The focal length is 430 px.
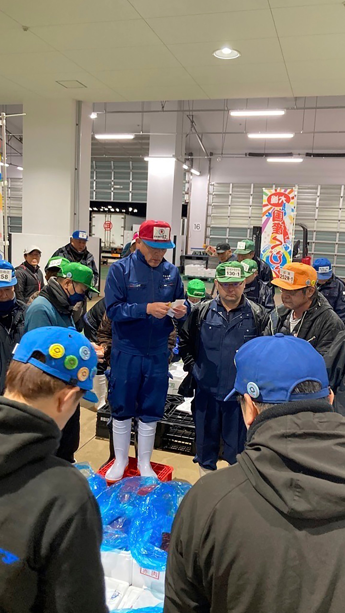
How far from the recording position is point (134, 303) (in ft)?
9.91

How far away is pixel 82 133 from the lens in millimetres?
7752

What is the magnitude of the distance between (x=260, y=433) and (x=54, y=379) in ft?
1.96

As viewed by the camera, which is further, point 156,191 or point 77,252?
point 156,191

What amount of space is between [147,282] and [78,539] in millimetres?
2179

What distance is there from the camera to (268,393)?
3.67 feet

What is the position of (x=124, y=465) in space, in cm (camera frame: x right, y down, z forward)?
(-35, 115, 311)

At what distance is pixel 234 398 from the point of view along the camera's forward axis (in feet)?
8.39

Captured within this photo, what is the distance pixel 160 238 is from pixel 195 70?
4.10 meters

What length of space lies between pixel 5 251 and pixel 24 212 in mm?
2796

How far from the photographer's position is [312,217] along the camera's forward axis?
17.9m

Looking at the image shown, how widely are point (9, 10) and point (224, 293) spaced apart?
4135 millimetres

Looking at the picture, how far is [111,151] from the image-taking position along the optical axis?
1807 cm

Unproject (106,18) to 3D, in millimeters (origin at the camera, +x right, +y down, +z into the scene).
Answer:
(-711, -3116, 4651)

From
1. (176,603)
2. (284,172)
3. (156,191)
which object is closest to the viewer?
(176,603)

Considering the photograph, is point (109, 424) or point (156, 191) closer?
point (109, 424)

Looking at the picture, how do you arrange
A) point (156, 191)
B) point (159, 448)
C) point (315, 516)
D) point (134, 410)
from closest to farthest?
point (315, 516), point (134, 410), point (159, 448), point (156, 191)

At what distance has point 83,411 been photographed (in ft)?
15.1

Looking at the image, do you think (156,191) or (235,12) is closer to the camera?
(235,12)

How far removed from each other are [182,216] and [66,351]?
18.7 m

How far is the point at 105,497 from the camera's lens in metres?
2.55

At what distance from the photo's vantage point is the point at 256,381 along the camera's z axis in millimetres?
1160

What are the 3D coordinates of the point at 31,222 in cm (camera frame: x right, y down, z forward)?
(-259, -155, 788)
